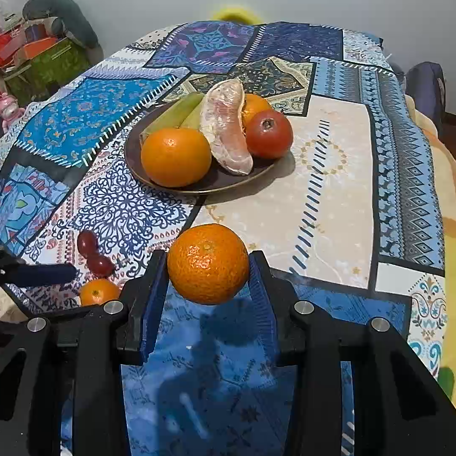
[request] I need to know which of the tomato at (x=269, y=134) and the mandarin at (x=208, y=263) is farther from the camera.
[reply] The tomato
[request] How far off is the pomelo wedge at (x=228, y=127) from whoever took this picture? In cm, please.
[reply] 26.4 centimetres
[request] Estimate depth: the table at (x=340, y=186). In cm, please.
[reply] 24.1 centimetres
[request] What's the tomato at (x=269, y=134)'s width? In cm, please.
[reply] 4.7 centimetres
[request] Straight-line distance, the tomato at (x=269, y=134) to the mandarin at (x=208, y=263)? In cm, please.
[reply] 16.3 centimetres
